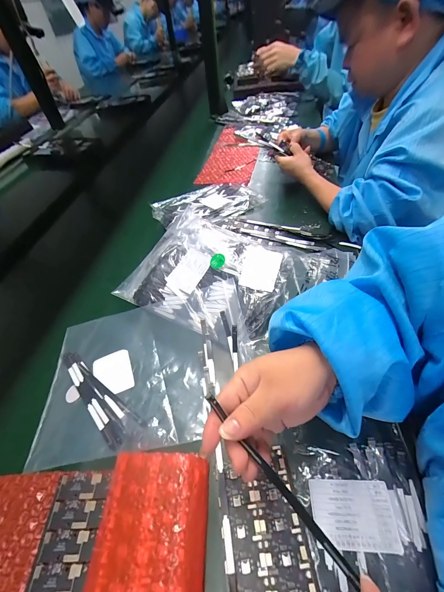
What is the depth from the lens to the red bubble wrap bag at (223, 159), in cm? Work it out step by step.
Opposite edges: (232, 127), (200, 185)
True size across the view ≈ 19.6 cm
Size in the image = sqrt((232 - 200)^2 + (185 - 127)^2) = 66 px
Focal length ≈ 260 px
Distance from the camera = focal length * true size / size in the image = 260 * 19.6 / 66 = 77.2 cm
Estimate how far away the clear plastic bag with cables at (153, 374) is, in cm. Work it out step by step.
Opposite edges: (41, 416), (205, 415)
True size across the view ≈ 22.3 cm
Size in the image = sqrt((205 - 41)^2 + (416 - 415)^2) = 164 px
Distance from the camera = focal length * true size / size in the image = 260 * 22.3 / 164 = 35.4 cm
